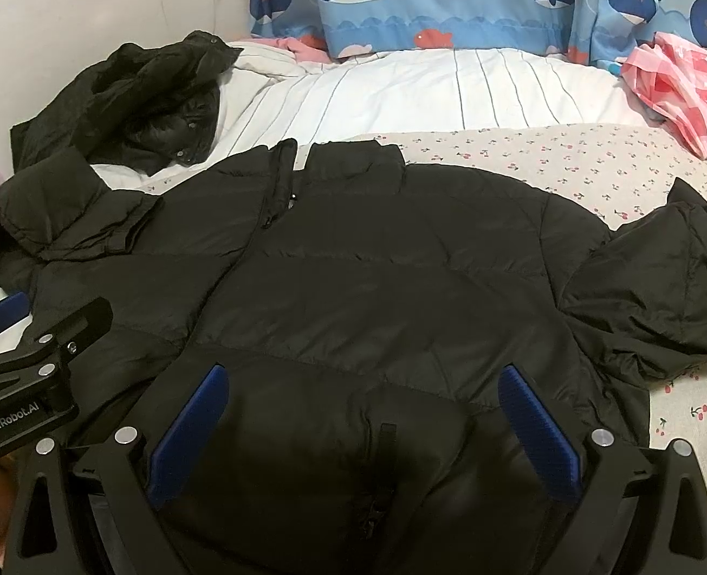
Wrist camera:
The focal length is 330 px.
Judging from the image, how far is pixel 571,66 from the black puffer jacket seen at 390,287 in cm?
approx 70.3 cm
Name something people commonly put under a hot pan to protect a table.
People commonly put a trivet under a hot pan.
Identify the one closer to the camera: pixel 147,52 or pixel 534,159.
I'd say pixel 534,159.
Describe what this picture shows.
A black padded jacket is spread out on a bed with patterned bedding, with black gripper fingers with blue pads in the foreground and a dark bundle of fabric at the upper left.
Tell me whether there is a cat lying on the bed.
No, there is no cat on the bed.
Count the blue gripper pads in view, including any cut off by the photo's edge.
There are three blue gripper pads in view.
